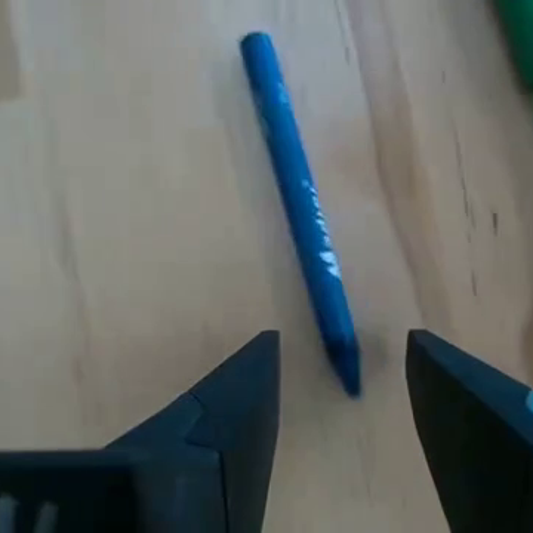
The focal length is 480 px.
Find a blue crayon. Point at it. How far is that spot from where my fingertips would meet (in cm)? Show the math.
Where the fingertips would meet: at (350, 349), depth ≈ 10.9 cm
Blue crayon: at (298, 210), depth ≈ 11.4 cm
Forward = object depth - fingertip depth = 11.4 - 10.9 = 0.5 cm
Right of the fingertips ≈ -1.2 cm
Down from the fingertips ≈ -3.2 cm
Straight-line distance = √(forward² + right² + down²) = √(0.5² + (-1.2)² + (-3.2)²) = 3.5 cm
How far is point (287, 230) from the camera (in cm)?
11.7
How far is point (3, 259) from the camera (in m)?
0.118
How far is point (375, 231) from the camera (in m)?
0.117
